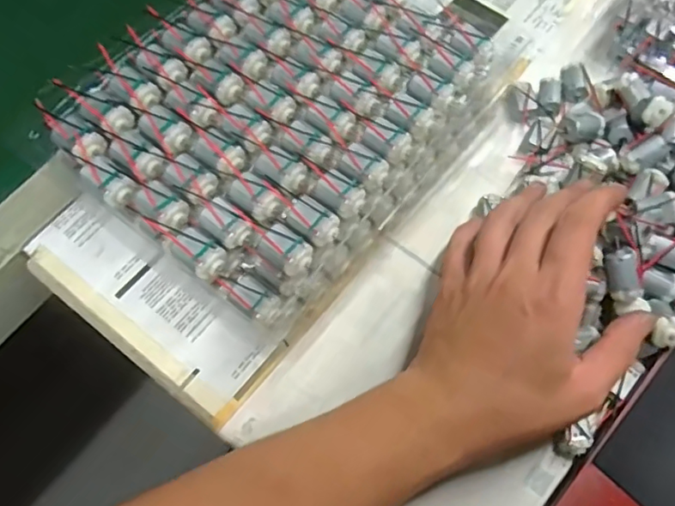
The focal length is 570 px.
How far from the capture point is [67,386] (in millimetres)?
1091

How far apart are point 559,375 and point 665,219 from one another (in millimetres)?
134

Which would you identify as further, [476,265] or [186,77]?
[186,77]

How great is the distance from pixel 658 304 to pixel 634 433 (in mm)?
75

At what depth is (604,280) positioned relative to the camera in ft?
1.01

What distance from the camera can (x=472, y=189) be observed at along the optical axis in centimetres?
39.2

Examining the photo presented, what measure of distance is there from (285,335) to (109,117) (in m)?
0.17

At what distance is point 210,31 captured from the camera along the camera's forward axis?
37.0cm

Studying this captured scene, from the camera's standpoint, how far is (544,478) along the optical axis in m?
0.31

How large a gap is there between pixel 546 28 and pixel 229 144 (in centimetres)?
28.1

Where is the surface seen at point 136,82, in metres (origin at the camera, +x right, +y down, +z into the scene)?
(-0.119, -0.102, 0.354)

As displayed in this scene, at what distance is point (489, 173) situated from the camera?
39.7 centimetres

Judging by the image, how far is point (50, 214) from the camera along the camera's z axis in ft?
1.32

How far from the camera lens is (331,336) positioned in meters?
0.36

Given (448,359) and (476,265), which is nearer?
(448,359)

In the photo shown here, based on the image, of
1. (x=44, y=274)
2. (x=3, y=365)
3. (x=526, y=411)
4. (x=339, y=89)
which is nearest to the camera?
(x=526, y=411)

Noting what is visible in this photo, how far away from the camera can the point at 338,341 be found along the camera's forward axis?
35.9 cm

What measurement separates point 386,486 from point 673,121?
0.30 meters

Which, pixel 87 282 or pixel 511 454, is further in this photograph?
pixel 87 282

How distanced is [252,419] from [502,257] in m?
0.17

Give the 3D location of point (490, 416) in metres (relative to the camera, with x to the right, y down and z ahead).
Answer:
(0.074, 0.079, 0.265)

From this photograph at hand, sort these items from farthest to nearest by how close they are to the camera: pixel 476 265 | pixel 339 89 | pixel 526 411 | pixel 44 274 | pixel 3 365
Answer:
pixel 3 365 → pixel 44 274 → pixel 339 89 → pixel 476 265 → pixel 526 411

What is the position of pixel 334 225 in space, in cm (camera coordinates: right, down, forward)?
(-0.1, -1.5, 31.3)
